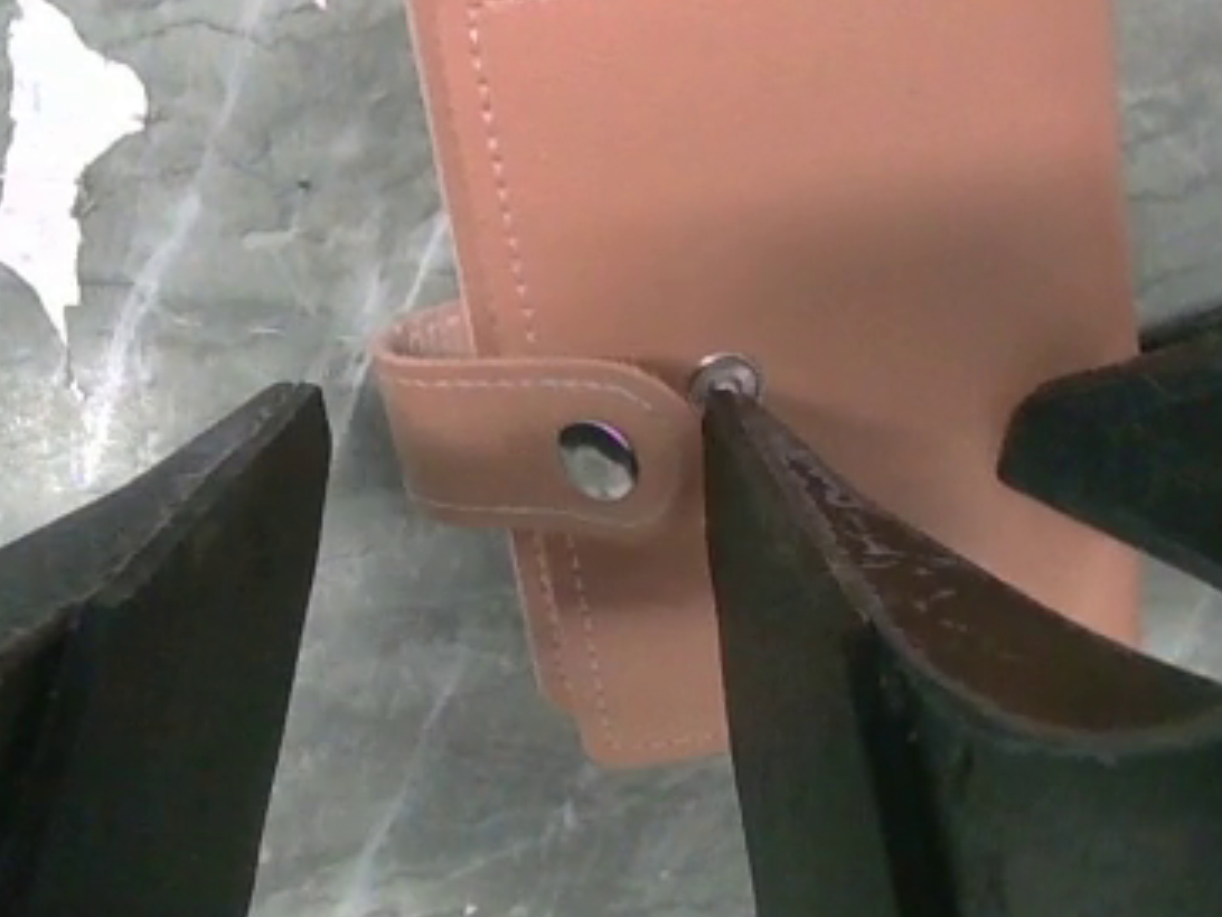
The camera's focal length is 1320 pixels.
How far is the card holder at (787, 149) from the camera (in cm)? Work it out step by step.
Physical size ≈ 8.9 cm
Edge pixels: (378, 363), (1130, 285)
Size in the image = √((1130 - 378)² + (363 - 285)²) = 756 px
Depth = focal length · physical size / size in the image = 1320 · 8.9 / 756 = 15.5 cm
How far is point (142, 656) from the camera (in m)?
0.084
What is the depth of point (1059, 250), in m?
0.151
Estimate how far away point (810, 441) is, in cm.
15.4
